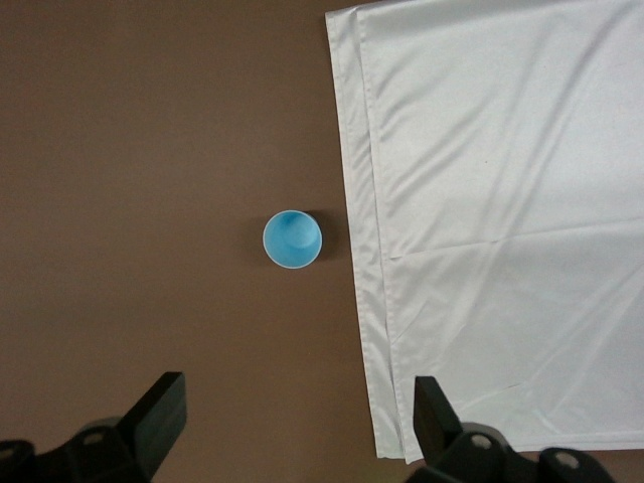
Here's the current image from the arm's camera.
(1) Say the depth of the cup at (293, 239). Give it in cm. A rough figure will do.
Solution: The depth is 58 centimetres.
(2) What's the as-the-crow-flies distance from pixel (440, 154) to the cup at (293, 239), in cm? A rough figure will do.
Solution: I get 24 centimetres.
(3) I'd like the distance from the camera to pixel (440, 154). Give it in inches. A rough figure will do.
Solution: Roughly 22 inches from the viewpoint.
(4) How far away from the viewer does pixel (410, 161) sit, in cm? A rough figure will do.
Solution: Looks like 56 centimetres.
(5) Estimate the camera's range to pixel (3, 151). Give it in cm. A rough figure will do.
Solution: About 59 centimetres from the camera.
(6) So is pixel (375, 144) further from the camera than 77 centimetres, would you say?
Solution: no
